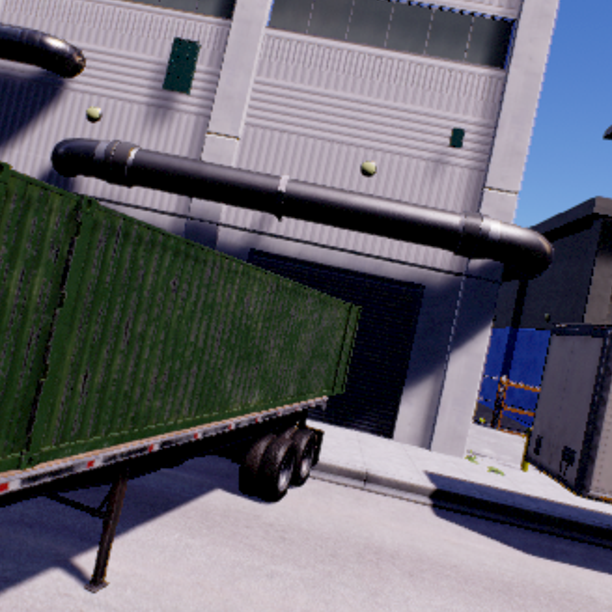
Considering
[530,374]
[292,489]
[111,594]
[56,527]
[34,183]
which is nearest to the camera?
[34,183]

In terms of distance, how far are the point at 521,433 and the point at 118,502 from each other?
2326 cm

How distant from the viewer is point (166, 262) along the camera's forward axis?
594cm

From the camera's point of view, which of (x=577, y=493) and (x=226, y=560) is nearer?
(x=226, y=560)

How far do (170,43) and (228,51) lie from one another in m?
1.81

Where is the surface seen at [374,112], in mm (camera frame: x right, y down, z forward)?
(1939, -5562, 17064)

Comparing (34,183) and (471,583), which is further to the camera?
(471,583)

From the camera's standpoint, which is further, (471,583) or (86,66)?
(86,66)

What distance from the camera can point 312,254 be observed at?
17.0 m

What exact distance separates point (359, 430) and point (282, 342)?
26.7ft

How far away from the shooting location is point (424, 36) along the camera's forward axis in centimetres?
1721

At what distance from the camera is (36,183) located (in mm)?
4088

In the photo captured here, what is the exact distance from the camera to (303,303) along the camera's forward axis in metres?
10.4

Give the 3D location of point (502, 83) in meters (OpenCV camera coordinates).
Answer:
(5.57, -6.35, 16.96)

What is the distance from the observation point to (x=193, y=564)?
7.02 metres

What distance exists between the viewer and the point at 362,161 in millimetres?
17040

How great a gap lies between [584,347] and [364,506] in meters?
4.84

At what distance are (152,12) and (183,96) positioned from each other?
273 cm

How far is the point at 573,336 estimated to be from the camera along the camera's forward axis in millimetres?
11338

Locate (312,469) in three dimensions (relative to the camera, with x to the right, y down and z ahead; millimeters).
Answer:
(122, 3346, 12395)

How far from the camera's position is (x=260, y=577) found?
23.3 ft

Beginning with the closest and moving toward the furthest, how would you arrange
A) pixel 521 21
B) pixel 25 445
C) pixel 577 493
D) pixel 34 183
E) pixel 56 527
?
pixel 34 183
pixel 25 445
pixel 56 527
pixel 577 493
pixel 521 21

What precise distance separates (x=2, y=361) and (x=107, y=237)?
1362 millimetres
